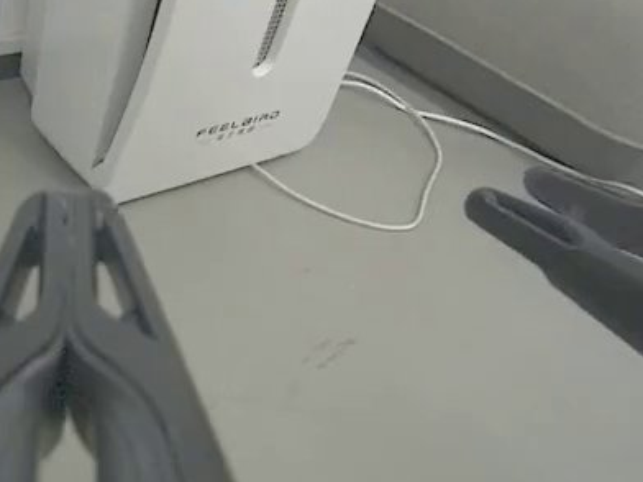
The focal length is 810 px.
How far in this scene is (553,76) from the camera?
1.277 meters

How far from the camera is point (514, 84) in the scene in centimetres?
131.7

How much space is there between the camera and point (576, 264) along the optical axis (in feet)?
0.989

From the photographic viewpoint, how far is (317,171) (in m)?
1.171

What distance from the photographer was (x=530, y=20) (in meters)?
1.270

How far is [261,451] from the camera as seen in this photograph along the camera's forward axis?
77.5 centimetres

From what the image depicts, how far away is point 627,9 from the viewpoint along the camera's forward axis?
1.192 meters

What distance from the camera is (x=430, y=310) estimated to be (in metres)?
1.014

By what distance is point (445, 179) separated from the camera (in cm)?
124.2
